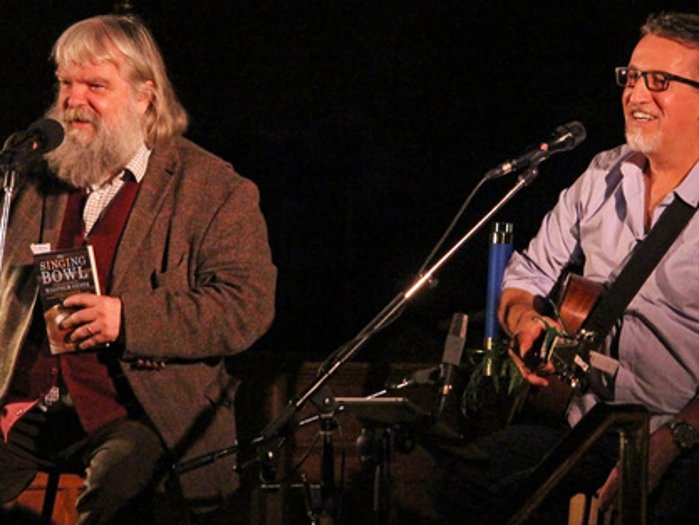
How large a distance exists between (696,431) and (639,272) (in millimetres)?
804

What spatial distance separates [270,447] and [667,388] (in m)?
1.58

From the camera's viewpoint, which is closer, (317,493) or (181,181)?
(317,493)

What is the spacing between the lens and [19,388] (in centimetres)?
778

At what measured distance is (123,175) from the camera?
831 centimetres

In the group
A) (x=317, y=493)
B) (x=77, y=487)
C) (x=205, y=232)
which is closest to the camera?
(x=317, y=493)

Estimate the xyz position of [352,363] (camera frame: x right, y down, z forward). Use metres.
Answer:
(0.01, 0.43, 10.70)

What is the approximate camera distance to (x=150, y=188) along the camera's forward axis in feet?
26.6

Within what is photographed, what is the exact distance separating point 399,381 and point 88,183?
68.6 inches

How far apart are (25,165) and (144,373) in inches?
30.8

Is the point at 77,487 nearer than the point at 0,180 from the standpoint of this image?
No

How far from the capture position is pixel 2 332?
789 cm

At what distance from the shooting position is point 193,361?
7.96m

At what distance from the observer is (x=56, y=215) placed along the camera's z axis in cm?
816

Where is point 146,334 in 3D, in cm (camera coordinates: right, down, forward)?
(-60, 21, 751)

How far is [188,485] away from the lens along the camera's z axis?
25.0 feet

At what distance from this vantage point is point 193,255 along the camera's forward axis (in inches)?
318

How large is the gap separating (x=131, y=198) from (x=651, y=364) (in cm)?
176

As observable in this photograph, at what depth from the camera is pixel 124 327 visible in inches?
294

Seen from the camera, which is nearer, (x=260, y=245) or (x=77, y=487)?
(x=260, y=245)

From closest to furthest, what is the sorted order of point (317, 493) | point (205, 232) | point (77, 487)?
point (317, 493) → point (205, 232) → point (77, 487)

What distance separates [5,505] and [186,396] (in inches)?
42.8

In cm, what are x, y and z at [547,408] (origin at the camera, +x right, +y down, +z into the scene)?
(65, 48, 830)
